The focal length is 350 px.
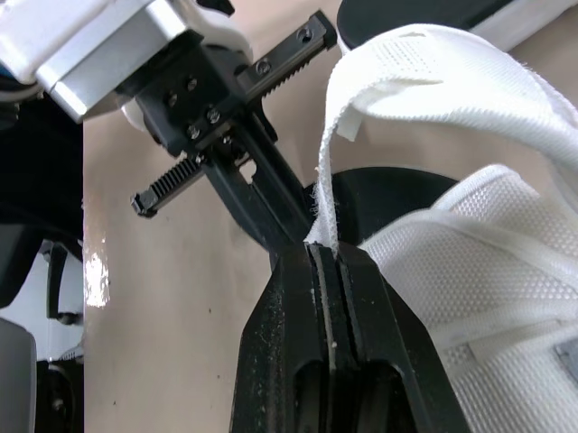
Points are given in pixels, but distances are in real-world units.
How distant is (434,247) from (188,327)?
0.15 meters

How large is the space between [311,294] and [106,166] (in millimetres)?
282

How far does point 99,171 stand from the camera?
0.968 ft

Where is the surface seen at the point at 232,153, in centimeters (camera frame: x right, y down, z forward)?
(-2.4, -2.8, 15.1)

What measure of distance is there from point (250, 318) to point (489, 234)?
0.253 feet

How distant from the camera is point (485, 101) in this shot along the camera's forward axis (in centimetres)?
6.9

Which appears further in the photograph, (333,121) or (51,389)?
(51,389)

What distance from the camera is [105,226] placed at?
0.27 meters

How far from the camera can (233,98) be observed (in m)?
0.13

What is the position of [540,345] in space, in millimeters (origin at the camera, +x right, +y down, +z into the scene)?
(59, 30, 82)

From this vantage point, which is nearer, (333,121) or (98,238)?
(333,121)

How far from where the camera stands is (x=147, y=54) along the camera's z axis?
3.48 inches

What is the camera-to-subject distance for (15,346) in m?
0.25

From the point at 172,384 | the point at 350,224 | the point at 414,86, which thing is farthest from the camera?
the point at 172,384

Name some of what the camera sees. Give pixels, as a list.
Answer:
- thin white strap (328, 193)

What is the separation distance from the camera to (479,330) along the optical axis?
0.09 m

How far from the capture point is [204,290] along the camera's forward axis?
8.28 inches

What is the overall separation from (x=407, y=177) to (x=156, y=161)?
0.19 m
